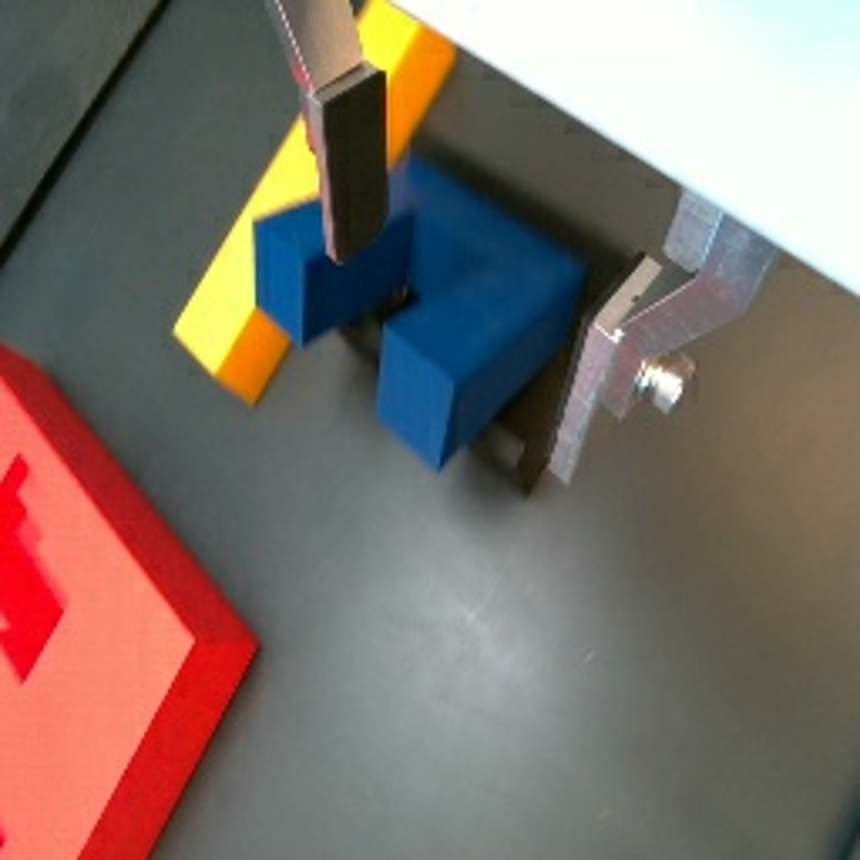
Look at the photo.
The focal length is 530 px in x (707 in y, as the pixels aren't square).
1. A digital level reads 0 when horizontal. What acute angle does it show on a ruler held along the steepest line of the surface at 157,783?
89°.
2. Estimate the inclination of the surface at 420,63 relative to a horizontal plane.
89°.
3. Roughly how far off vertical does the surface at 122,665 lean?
90°.
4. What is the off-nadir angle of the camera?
23°.
